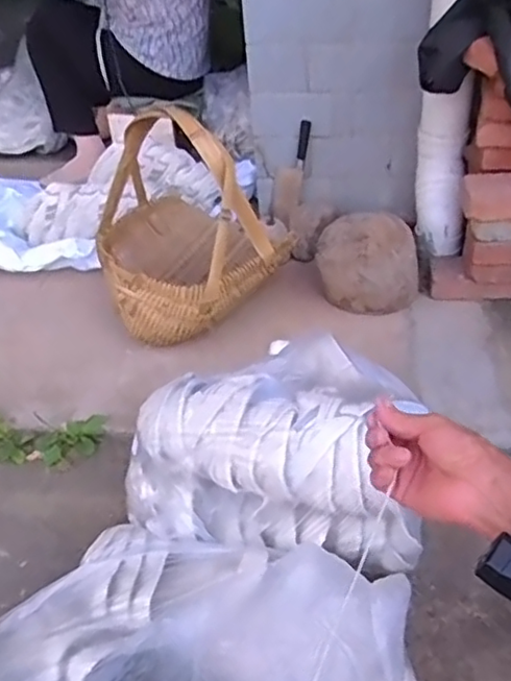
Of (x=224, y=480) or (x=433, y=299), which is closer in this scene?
(x=224, y=480)

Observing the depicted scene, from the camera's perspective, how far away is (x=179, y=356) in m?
1.40

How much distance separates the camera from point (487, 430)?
1204 millimetres

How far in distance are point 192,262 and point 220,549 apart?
0.93 m

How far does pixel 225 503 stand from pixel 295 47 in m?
1.13

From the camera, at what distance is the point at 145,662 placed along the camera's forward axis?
71.1 centimetres

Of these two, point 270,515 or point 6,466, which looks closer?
point 270,515

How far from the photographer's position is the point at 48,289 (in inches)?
65.94

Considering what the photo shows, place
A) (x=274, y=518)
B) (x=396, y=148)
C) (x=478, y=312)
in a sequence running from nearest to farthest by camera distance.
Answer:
(x=274, y=518), (x=478, y=312), (x=396, y=148)

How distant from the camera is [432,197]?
5.052ft

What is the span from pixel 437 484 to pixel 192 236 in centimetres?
125.3

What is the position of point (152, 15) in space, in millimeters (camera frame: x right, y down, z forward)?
(-272, -874, 1826)

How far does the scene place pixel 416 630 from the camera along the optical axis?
0.92 m

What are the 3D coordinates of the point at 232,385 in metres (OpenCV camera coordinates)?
(-0.034, 0.071, 0.961)

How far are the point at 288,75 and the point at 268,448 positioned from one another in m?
1.08

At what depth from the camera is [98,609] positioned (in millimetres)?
800

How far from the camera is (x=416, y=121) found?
5.176 feet

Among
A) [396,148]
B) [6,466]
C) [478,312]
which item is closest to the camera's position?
[6,466]

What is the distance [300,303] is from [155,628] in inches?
34.57

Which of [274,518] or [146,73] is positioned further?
[146,73]

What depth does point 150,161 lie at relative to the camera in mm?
1809

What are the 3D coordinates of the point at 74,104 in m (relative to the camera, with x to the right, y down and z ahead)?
(-0.551, -0.717, 2.068)

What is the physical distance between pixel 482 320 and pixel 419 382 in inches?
8.86
